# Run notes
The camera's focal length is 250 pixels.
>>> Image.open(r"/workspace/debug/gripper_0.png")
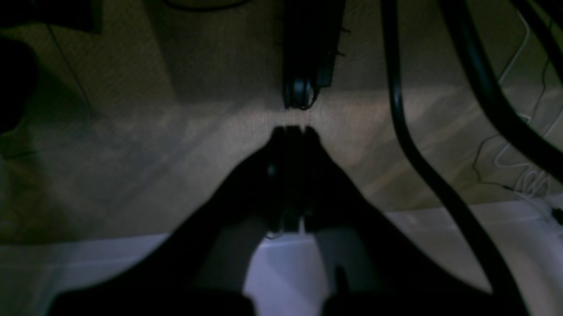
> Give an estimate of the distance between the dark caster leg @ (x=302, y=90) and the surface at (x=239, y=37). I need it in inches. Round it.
roughly 7 inches
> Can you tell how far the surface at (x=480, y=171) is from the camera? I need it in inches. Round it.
roughly 35 inches
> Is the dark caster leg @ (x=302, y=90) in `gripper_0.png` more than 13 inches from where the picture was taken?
yes
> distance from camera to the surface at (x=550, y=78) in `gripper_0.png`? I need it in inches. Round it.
roughly 25 inches
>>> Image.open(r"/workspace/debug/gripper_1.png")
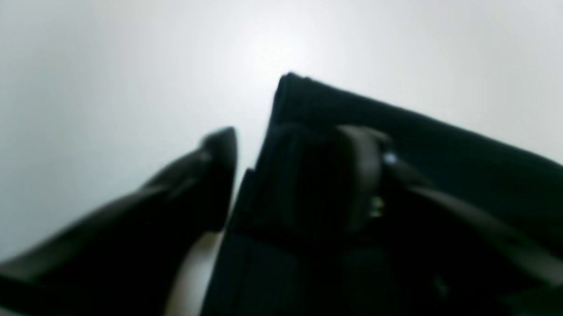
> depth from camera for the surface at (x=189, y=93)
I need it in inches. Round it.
roughly 6 inches
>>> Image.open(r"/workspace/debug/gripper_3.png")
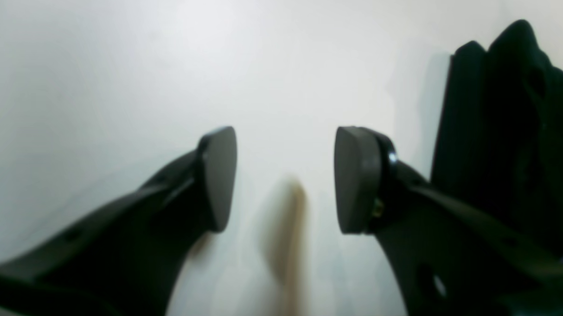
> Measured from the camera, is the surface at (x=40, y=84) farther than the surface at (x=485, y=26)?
no
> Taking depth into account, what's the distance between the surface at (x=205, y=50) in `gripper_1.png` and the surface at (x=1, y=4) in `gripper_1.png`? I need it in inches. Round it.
roughly 5 inches
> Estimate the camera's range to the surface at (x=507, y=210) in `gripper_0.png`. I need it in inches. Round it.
roughly 41 inches
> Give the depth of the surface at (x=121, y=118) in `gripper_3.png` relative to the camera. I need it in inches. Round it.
roughly 5 inches
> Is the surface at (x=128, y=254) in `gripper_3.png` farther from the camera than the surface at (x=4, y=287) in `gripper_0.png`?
no
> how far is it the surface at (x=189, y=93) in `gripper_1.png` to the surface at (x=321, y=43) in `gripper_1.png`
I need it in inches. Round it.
roughly 4 inches
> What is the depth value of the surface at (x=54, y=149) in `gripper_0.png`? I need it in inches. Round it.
roughly 27 inches
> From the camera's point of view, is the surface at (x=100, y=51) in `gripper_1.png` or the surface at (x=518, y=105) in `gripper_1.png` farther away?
the surface at (x=518, y=105) in `gripper_1.png`
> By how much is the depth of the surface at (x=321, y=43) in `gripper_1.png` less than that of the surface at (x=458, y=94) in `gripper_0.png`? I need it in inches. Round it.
20 inches
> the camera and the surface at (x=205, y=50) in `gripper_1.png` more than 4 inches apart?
yes
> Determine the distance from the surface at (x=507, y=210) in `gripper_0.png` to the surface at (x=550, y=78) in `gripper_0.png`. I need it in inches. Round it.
roughly 25 inches
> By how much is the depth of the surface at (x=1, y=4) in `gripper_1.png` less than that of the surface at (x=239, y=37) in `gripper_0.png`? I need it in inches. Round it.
14 inches
